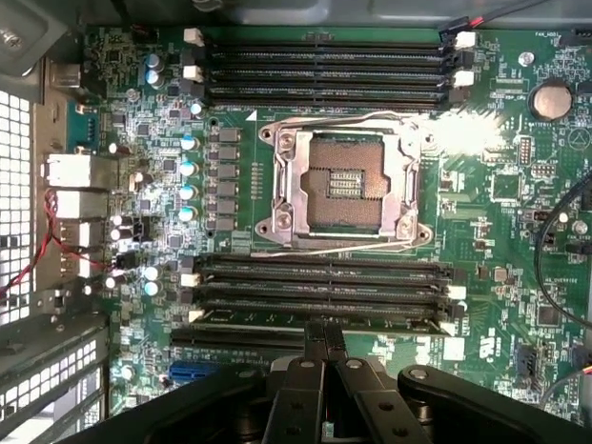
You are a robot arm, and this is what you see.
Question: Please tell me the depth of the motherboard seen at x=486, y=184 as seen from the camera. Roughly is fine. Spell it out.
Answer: eight inches

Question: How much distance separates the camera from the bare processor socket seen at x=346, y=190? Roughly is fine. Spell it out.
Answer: nine inches

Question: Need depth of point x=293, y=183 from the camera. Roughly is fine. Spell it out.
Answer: eight inches

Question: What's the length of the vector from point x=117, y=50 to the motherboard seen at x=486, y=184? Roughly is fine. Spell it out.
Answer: nine inches

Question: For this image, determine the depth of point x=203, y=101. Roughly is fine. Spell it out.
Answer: eight inches

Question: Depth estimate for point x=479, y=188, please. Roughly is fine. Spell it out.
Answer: eight inches

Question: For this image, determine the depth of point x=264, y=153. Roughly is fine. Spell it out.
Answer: nine inches

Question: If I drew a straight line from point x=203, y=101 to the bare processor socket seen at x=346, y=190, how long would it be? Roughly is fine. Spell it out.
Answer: four inches

